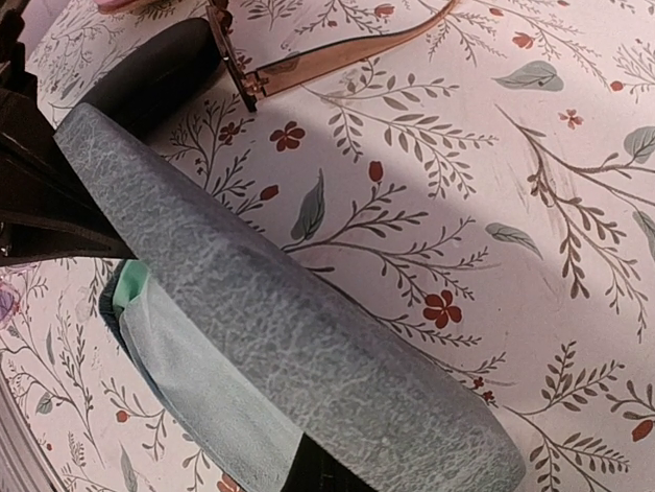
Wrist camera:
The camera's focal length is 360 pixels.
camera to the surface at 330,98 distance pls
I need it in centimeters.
~16.2 centimetres
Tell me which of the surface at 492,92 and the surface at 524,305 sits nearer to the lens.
The surface at 524,305
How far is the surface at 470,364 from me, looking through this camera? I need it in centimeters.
~11.8 centimetres
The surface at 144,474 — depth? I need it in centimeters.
~14.7 centimetres
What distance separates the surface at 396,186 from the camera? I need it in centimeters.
~14.2 centimetres
